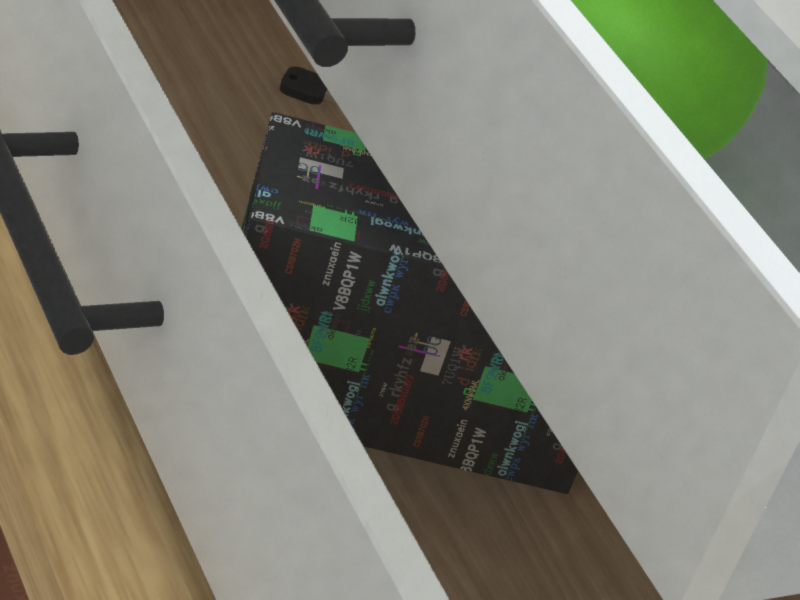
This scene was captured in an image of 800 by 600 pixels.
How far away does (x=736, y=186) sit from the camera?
665mm

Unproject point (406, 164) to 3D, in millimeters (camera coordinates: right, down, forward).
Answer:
(2, -40, 605)

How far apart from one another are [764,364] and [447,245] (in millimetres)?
146

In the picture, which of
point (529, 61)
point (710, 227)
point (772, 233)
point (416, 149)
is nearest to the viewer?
point (710, 227)

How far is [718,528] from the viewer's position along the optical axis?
48.0 centimetres

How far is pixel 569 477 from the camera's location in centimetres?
67.8

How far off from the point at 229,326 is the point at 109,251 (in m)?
0.10

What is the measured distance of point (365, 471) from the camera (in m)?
0.53

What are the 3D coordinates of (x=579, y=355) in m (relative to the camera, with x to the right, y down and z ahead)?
(0.047, 0.014, 0.528)

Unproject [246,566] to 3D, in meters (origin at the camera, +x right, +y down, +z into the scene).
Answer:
(-0.044, 0.077, 0.583)

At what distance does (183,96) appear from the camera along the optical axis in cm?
81.4

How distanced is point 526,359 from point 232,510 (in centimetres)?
10.2

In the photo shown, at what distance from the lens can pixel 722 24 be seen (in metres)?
0.61

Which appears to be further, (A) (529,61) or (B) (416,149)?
(B) (416,149)

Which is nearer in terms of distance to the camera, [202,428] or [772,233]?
[202,428]

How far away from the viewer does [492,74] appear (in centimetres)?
55.8

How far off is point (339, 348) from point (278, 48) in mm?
247

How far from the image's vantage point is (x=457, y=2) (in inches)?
22.52

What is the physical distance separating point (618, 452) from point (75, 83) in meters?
0.26

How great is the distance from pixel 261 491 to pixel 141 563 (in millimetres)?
73

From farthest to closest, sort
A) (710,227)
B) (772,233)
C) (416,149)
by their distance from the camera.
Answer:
(772,233)
(416,149)
(710,227)

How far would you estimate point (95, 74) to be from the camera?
669 mm
